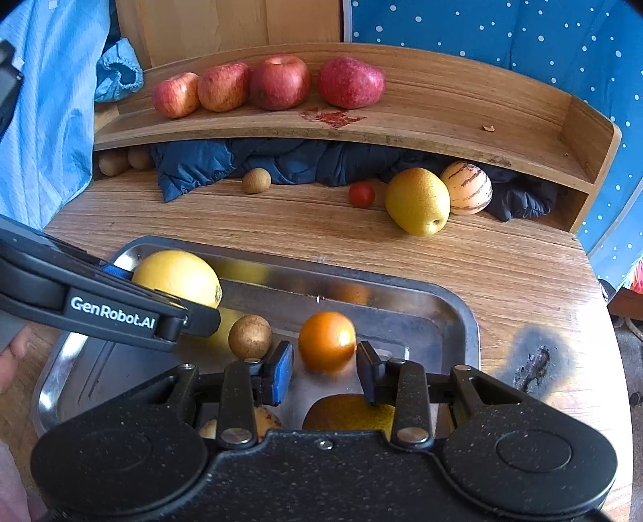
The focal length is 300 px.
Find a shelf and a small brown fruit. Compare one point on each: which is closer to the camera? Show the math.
Shelf: at (442, 120), depth ≈ 26.2 cm
Small brown fruit: at (249, 337), depth ≈ 16.9 cm
Compare the depths: 16.9 < 26.2
Closer to the camera: small brown fruit
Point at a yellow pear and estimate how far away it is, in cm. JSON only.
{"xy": [418, 200], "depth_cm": 21.7}
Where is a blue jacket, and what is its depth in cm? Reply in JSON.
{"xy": [209, 164], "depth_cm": 29.3}
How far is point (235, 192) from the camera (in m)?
0.301
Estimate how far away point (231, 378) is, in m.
0.081
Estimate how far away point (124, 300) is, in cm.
8.1
